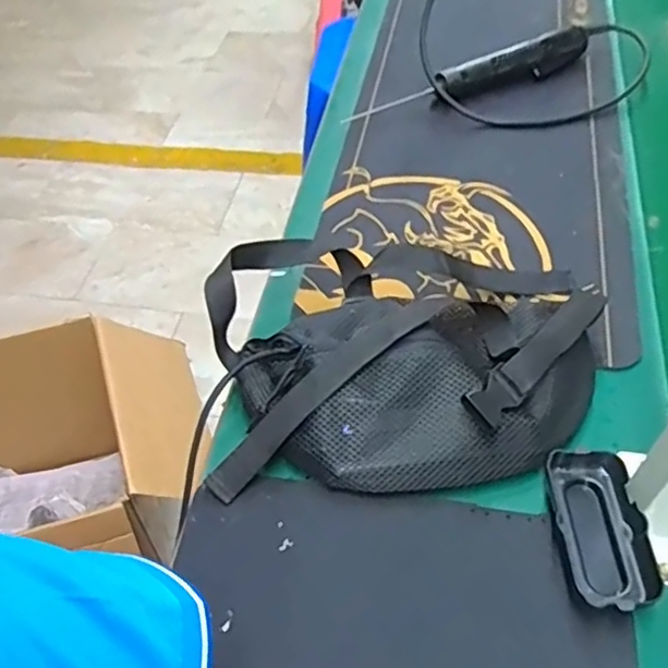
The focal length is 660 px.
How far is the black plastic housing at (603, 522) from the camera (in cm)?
43.4
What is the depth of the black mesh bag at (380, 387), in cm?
51.9
